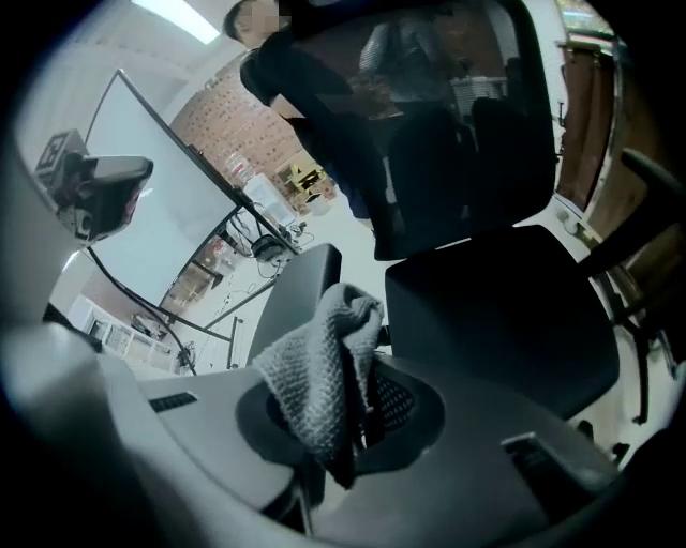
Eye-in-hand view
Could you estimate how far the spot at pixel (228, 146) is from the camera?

Maybe 2.14 meters.

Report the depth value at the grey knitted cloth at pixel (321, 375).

Maybe 0.07 meters.

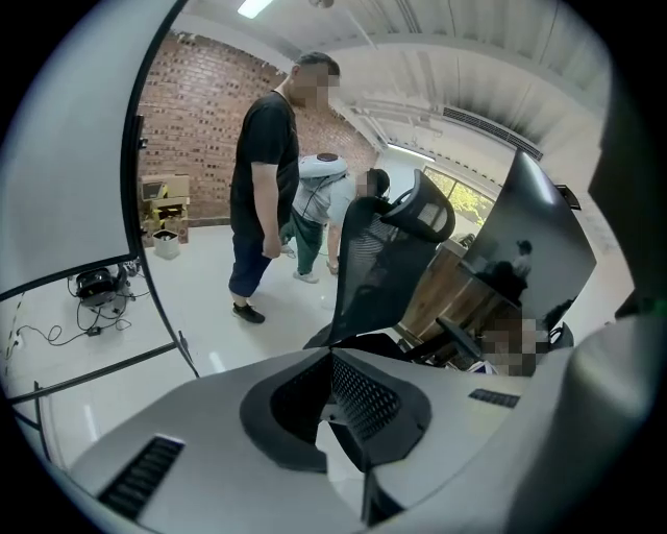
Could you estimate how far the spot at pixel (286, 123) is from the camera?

Maybe 0.45 meters.

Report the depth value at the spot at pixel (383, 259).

Maybe 0.49 meters.

